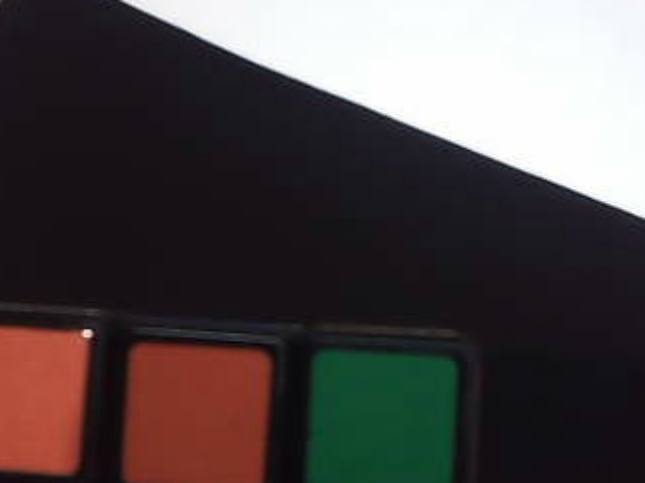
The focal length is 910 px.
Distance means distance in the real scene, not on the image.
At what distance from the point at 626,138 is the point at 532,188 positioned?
0.032 m

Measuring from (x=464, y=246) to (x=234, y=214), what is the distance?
0.072 m

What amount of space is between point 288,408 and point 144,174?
21.5cm

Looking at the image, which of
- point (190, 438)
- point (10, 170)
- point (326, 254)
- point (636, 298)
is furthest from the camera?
point (10, 170)

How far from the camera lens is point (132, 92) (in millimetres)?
311

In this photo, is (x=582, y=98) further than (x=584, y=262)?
Yes

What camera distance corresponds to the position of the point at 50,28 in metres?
0.327

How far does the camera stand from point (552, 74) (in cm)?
29.0

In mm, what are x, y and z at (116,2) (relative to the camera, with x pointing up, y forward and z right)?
(83, 326, -72)

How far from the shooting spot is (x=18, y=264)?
29.1 centimetres

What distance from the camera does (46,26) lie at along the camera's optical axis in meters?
0.328

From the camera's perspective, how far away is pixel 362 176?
284mm

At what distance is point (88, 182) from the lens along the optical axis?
11.79 inches

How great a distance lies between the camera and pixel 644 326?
0.252 metres

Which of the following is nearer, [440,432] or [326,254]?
[440,432]

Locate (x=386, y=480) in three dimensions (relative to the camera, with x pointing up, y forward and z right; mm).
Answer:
(-25, 92, 7)

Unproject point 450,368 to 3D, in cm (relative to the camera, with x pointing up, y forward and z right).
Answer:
(-1.3, 9.4, 1.3)

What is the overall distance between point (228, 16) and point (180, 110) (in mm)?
39

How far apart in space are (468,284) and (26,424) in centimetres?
18.8

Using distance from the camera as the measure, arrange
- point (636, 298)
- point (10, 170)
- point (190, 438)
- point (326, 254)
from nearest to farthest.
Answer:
point (190, 438) < point (636, 298) < point (326, 254) < point (10, 170)

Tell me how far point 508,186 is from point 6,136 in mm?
168

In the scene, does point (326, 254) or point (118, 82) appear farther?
point (118, 82)

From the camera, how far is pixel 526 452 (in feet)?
0.798
